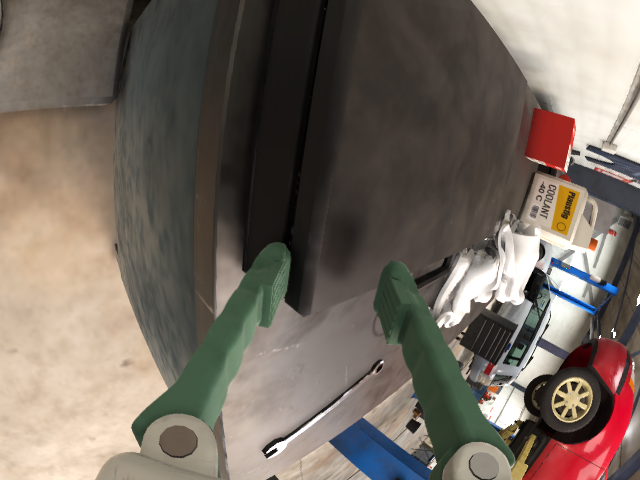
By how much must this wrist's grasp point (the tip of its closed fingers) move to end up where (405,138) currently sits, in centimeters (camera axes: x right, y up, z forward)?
(4.3, 8.3, -0.1)

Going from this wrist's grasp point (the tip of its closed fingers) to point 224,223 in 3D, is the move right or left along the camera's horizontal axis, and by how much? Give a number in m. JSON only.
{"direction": "left", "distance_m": 0.069}

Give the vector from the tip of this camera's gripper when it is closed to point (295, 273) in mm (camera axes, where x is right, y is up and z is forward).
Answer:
(-21, 4, -5)

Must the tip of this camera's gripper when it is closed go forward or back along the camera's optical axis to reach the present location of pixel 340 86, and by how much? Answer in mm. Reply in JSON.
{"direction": "back", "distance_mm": 45}

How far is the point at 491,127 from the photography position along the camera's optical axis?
0.882 ft

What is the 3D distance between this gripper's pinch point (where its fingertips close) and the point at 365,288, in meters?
0.039

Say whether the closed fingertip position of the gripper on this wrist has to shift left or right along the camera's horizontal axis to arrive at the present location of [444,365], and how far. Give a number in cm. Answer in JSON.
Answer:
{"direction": "right", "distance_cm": 3.7}

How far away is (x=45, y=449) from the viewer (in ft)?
2.634

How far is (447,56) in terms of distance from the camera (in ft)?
0.573

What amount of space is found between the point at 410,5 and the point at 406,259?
0.175 m

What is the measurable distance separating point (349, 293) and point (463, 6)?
0.225 m

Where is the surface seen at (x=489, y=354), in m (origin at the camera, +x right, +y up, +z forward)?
(2.743, -1.853, 4.310)

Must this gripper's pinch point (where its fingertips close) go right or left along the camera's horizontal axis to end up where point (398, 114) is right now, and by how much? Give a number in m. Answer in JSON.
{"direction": "right", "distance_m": 0.036}

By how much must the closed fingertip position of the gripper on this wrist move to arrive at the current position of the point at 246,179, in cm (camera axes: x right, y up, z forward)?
(-5.5, 6.1, 1.9)

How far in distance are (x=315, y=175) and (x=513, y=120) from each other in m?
0.320

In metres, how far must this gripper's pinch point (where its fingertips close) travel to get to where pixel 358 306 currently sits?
0.188

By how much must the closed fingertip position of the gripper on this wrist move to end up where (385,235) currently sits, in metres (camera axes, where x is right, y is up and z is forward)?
(0.034, 0.025, 0.022)

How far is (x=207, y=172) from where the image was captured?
19.0 centimetres

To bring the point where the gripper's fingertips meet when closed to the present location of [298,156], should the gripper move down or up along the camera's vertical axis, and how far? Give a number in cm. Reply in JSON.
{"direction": "up", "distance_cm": 6.6}

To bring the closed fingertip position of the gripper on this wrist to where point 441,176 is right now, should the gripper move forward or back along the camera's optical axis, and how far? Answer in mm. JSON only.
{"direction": "forward", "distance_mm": 48}
